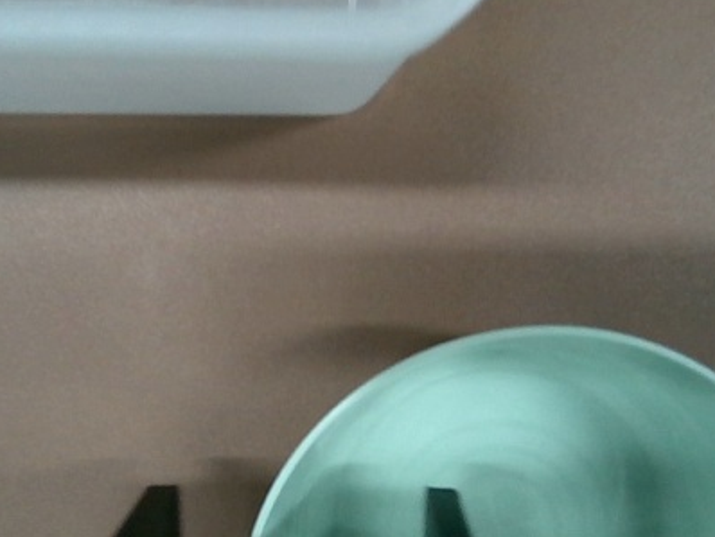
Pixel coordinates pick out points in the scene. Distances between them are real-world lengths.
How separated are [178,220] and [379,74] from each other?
80 mm

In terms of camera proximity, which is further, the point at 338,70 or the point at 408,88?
the point at 408,88

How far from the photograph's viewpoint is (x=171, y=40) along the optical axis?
0.270 ft

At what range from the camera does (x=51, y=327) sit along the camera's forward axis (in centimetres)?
17.1

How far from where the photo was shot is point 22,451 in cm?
17.4

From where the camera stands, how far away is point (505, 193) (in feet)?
0.564

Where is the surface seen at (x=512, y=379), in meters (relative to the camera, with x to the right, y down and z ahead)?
(0.038, 0.028, 0.172)

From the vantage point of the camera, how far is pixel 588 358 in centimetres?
15.6

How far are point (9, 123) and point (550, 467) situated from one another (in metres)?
0.159

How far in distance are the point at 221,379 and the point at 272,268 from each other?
0.031 m

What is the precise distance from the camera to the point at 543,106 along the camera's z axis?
171 mm

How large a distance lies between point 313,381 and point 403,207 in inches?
1.92

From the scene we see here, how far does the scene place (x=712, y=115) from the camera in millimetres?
172

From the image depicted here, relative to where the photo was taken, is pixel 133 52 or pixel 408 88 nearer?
pixel 133 52

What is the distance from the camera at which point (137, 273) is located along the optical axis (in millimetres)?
171

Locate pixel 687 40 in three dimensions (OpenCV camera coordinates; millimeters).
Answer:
(80, -55, 170)
